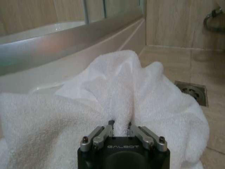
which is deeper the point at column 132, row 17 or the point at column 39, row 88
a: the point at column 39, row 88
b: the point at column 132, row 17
b
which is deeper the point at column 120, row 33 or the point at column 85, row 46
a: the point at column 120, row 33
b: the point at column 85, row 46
a
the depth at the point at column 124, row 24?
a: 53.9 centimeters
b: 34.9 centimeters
a
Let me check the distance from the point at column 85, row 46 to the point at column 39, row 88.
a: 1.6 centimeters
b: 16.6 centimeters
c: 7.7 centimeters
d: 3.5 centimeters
b
